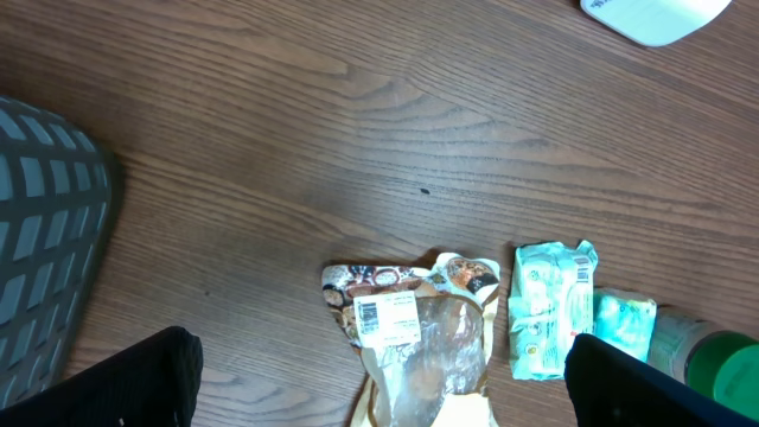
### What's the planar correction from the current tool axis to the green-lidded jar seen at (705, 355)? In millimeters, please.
right 257 and down 161

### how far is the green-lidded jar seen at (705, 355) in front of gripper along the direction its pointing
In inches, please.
6.0

